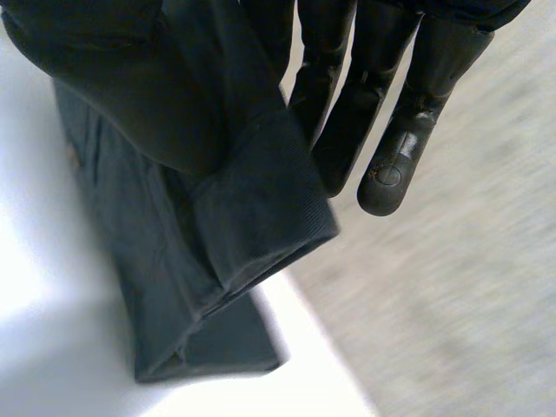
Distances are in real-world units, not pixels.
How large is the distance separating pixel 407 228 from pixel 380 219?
0.042 meters

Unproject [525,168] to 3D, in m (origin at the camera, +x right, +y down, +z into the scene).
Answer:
(0.357, -0.054, 0.483)

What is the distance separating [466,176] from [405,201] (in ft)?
0.311

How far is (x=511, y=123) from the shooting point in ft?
1.620

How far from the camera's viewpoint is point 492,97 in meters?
0.506

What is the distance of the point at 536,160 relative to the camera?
0.479 meters

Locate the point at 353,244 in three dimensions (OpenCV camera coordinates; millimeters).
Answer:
(130, 64, 568)

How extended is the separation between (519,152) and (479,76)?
0.129 metres

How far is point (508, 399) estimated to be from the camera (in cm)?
47.1

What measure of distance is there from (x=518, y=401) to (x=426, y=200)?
0.302 meters

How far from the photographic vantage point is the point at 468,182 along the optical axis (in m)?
0.509

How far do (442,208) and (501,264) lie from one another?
11.0 centimetres

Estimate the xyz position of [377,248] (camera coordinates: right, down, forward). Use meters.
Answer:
(0.166, 0.070, 0.553)

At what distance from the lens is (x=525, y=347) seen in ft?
1.534

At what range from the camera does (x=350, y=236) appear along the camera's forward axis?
0.571 meters

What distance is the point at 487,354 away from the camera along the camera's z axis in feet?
1.587

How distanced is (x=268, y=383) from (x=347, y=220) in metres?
0.289

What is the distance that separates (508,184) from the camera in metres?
0.490
